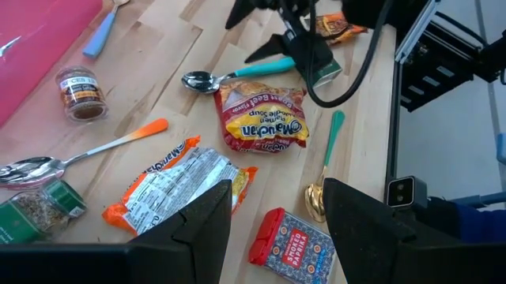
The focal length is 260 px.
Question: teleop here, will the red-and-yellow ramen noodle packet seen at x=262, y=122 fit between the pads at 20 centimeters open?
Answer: Yes

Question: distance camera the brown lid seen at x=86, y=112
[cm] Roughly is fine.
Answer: 28 centimeters, roughly.

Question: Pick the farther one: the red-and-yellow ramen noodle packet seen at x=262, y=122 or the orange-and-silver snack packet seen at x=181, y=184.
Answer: It's the red-and-yellow ramen noodle packet.

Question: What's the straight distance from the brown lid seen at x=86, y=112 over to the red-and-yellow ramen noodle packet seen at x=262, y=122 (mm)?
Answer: 202 millimeters

